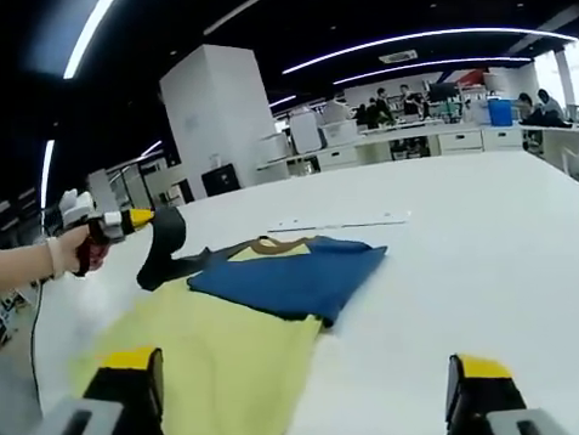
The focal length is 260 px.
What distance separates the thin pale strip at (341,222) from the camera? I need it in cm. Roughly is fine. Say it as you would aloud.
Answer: Forty-eight centimetres.
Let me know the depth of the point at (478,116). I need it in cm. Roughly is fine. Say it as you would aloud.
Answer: One hundred eighty-nine centimetres.
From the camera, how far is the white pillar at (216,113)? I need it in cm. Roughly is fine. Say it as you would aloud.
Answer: Two hundred sixty-seven centimetres.
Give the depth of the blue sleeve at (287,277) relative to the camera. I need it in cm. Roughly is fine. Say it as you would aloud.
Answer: Thirty-two centimetres.
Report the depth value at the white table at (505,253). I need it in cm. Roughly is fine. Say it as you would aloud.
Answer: Twenty-two centimetres.
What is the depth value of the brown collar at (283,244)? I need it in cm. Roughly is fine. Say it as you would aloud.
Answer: Forty-three centimetres.
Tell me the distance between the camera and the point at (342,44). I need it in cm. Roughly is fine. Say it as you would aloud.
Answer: Three hundred eighty-four centimetres.
